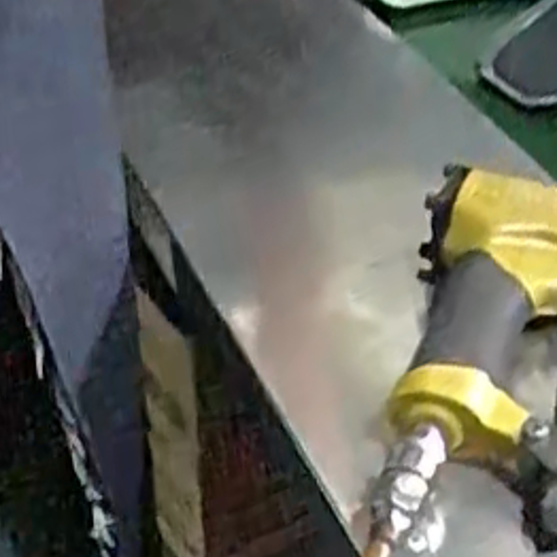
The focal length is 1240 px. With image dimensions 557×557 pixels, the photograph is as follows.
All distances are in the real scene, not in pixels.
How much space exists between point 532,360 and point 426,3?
0.502 metres

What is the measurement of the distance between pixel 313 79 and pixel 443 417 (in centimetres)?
51.6

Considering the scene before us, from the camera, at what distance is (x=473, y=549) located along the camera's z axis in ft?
1.658

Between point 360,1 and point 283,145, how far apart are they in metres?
0.135

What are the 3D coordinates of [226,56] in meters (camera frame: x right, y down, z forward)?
(-0.042, -0.178, 0.991)

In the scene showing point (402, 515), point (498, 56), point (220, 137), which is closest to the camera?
point (402, 515)

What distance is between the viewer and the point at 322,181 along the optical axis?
3.475 ft

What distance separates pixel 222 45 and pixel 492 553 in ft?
1.896

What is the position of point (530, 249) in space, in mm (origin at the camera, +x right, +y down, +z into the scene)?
(120, -14, 594)

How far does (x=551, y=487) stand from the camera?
499 mm

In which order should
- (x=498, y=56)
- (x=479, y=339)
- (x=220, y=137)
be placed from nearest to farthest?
(x=479, y=339) → (x=498, y=56) → (x=220, y=137)

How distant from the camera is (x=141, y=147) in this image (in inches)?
40.04

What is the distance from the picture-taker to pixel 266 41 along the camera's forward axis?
0.981 meters

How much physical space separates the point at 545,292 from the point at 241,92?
483mm

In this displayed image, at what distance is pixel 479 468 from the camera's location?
1.727 feet

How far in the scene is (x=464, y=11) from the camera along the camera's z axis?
37.84 inches

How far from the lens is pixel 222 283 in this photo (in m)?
1.093

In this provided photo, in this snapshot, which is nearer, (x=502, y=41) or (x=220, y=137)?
(x=502, y=41)

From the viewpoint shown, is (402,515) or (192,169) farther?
(192,169)

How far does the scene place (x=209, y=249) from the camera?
1090 millimetres

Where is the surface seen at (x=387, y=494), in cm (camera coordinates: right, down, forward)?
(4.3, 8.5, 48.9)

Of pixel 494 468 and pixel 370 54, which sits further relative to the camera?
pixel 370 54

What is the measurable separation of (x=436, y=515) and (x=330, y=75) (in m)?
0.543
